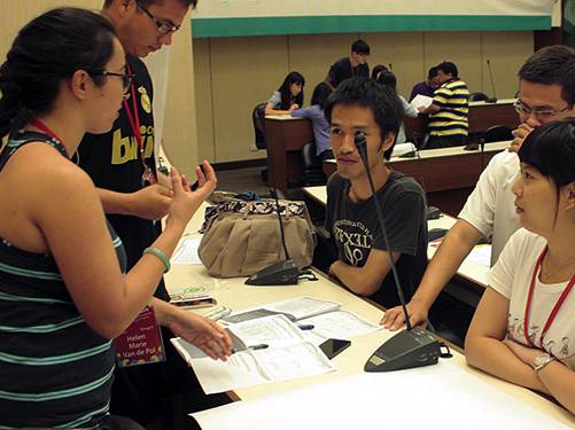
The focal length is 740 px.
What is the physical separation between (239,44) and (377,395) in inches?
312

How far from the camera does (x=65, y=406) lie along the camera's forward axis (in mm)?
1181

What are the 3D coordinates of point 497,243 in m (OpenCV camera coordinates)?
(0.63, 0.09, 2.21)

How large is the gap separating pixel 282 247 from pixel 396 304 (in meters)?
0.41

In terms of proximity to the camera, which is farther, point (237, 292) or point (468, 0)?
point (468, 0)

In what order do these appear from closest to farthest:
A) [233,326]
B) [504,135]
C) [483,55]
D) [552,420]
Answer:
[552,420] → [233,326] → [504,135] → [483,55]

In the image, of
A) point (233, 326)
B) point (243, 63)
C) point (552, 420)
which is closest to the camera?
point (552, 420)

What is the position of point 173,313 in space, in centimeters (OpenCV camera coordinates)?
(-25, 22, 165)

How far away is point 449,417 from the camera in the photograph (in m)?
1.38

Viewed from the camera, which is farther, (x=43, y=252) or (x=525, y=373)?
(x=525, y=373)

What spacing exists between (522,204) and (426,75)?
9099mm

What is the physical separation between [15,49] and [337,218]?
1.32 m

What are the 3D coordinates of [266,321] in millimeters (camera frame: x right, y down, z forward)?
(-54, 281, 1952)

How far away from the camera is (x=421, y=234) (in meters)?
2.17

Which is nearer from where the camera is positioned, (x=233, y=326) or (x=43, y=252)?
(x=43, y=252)

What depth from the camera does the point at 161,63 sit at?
257 centimetres

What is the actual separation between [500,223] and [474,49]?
907 centimetres

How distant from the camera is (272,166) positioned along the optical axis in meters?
7.31

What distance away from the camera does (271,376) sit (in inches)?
63.5

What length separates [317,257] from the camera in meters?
2.89

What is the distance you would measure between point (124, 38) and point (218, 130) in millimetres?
7266

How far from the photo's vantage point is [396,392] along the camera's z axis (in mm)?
1489

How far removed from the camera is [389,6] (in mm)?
9223
